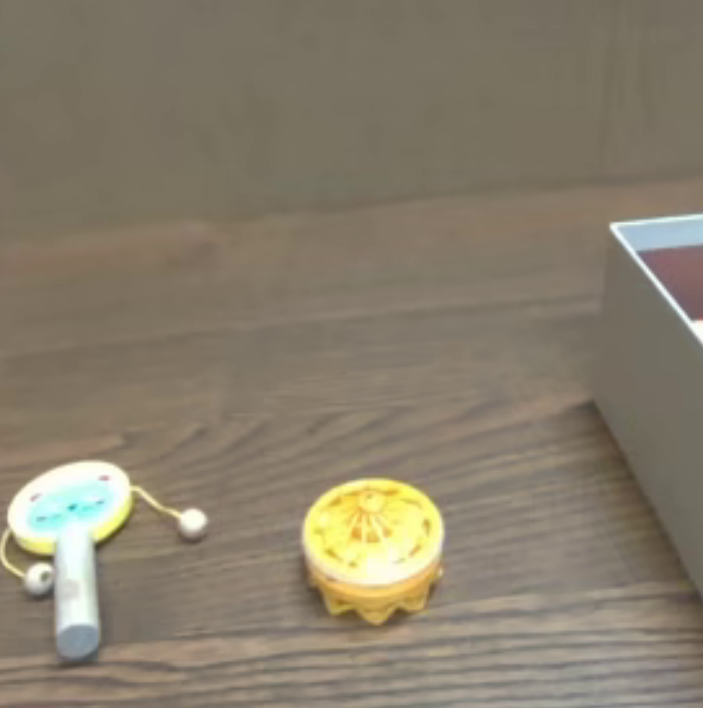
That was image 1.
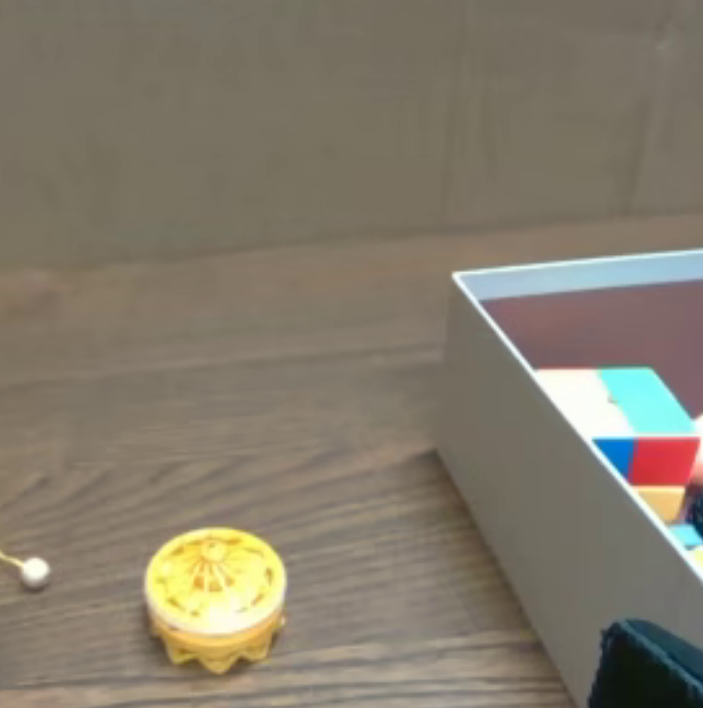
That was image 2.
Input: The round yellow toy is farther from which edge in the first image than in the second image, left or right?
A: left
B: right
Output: A
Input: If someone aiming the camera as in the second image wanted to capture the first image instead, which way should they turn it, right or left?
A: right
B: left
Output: B
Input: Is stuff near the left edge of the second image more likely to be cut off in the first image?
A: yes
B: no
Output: B
